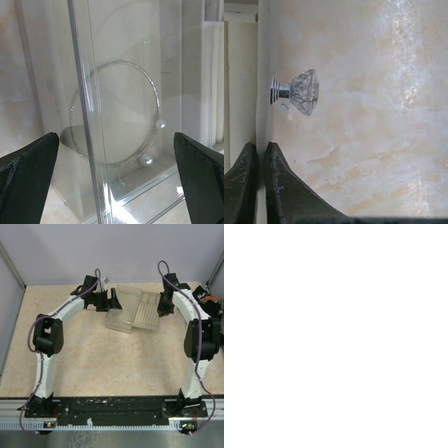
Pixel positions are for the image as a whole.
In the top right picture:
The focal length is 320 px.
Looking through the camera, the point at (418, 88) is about 0.233 meters away.
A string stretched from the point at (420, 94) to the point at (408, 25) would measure 0.050 meters.
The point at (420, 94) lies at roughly 0.235 meters from the camera.
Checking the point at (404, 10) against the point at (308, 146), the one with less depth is the point at (404, 10).
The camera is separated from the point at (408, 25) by 0.211 meters.
